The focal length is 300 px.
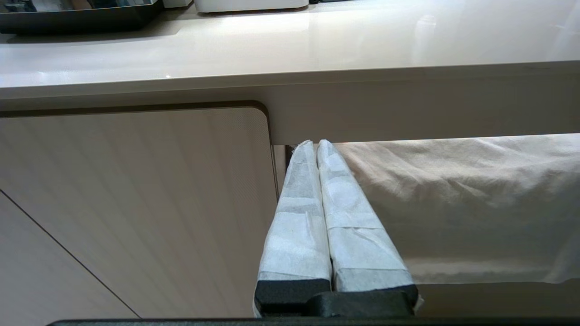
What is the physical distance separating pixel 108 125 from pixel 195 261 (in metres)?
0.326

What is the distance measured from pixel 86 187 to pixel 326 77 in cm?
38.4

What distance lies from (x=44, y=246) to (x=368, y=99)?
639 mm

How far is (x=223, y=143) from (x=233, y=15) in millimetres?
247

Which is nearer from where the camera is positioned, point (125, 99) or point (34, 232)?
point (125, 99)

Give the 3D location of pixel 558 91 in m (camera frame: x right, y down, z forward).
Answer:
(0.307, -0.086, 0.335)

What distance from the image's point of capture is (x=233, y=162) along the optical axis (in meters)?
0.394

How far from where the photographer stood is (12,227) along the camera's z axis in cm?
51.2

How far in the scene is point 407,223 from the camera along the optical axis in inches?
26.05

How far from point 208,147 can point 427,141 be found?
1.638 ft

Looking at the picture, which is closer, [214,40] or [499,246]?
[214,40]

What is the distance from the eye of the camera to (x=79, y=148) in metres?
0.381

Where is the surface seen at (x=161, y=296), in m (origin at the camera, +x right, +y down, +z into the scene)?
(-0.305, 0.306, 0.690)

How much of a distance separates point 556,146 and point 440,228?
303 millimetres

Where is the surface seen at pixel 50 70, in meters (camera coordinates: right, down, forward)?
(-0.291, -0.117, 0.353)

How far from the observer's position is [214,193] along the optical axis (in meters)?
0.438

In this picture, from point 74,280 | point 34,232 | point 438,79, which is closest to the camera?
point 438,79

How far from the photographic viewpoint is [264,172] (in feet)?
1.338

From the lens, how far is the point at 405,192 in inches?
25.03

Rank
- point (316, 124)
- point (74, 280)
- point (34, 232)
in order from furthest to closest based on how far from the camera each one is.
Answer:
point (74, 280)
point (34, 232)
point (316, 124)

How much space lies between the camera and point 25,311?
0.759 meters

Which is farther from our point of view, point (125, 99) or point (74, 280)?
point (74, 280)

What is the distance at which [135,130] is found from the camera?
14.17 inches
